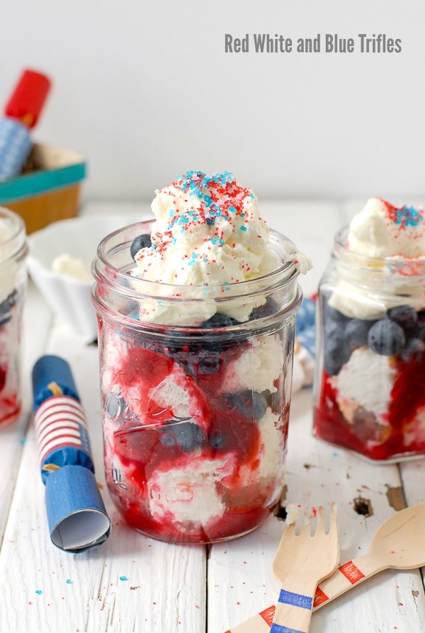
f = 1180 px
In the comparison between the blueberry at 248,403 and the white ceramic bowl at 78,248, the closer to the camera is the blueberry.
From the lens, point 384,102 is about 0.841 meters away.
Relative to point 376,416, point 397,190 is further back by 0.353 meters.
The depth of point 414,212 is 0.531 meters.
